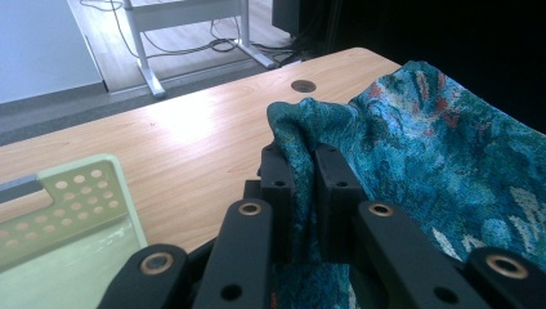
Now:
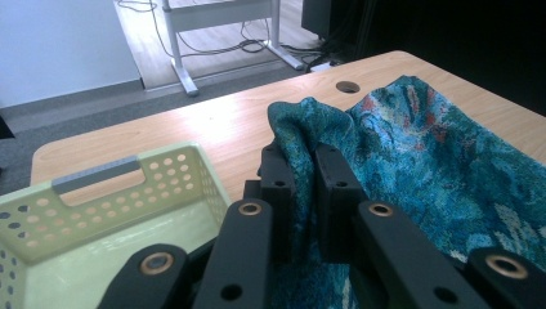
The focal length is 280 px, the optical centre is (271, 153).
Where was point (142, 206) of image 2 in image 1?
[54, 230]
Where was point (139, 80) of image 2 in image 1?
[102, 83]
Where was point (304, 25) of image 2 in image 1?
[275, 23]
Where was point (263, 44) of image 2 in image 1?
[233, 43]
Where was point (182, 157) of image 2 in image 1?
[97, 173]
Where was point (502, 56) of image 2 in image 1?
[464, 51]
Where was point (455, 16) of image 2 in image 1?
[418, 12]
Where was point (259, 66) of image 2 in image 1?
[230, 65]
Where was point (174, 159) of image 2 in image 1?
[87, 175]
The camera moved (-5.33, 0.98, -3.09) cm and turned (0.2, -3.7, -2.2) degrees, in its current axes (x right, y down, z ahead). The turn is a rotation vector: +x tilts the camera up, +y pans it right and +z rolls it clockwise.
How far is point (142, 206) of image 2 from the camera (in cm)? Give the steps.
Same point in image 1: (54, 230)
Lens distortion: small
Without the rotation = (54, 230) rotated by (-0.2, 3.7, 2.2) degrees = (79, 220)
Disparity in x = 79 − 142 = -63 px
Pixels from centre = 79 − 271 = -192 px
Depth = (focal length × move right − pixels from centre × move ahead) / disparity = (280 × (-5.33) − (-192) × (-3.09)) / (-63) = (-1492.4 − 593.28) / (-63) = -2085.68 / (-63) = 33.1 cm
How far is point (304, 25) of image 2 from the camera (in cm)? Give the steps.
Same point in image 1: (275, 23)
Lens distortion: small
Without the rotation = (275, 23) rotated by (-0.2, 3.7, 2.2) degrees = (298, 24)
Disparity in x = 298 − 304 = -6 px, too small to triangulate
Estimated depth ≈ 220.9 cm
